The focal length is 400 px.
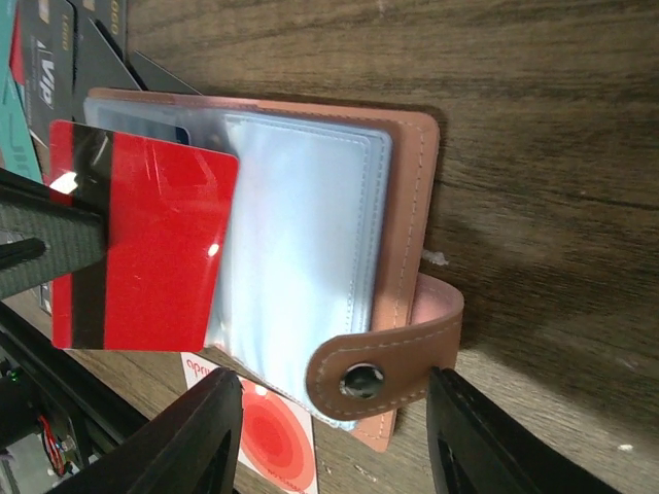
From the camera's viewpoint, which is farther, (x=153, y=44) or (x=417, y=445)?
(x=153, y=44)

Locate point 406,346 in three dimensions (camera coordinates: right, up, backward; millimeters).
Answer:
(17, -21, -86)

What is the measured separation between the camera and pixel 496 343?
0.102 m

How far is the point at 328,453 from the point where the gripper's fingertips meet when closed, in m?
0.077

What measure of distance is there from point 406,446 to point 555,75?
11.4cm

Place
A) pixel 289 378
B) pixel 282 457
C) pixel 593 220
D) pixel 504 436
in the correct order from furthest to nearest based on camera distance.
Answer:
pixel 282 457, pixel 289 378, pixel 593 220, pixel 504 436

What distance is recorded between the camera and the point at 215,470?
8.2 centimetres

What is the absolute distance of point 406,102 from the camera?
9.9 centimetres

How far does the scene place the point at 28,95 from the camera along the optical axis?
22.8 centimetres

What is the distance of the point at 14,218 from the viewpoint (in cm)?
11.3

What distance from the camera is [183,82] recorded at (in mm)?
147

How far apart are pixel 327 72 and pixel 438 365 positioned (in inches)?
3.21

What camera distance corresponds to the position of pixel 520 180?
89 mm

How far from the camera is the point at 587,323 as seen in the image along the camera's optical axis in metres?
0.088

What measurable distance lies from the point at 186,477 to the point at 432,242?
0.076 metres

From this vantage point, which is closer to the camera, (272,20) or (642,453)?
(642,453)

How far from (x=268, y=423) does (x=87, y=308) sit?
3.46 inches

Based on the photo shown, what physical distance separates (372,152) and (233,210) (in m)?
0.057

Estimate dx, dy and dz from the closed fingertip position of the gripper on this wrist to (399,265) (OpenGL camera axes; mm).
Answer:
(17, 30, -12)

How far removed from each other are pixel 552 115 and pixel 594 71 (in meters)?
0.010

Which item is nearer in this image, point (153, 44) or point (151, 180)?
point (151, 180)

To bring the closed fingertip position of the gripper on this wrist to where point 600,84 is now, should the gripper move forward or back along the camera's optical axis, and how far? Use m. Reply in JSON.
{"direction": "back", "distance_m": 0.020}

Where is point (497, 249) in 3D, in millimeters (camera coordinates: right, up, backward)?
(41, -1, -96)

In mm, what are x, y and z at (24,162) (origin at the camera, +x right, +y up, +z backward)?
(-199, 56, -261)

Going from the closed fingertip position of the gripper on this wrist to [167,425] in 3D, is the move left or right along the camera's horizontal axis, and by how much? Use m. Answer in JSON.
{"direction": "left", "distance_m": 0.028}

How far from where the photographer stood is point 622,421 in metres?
0.090

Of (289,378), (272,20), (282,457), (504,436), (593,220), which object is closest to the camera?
(504,436)
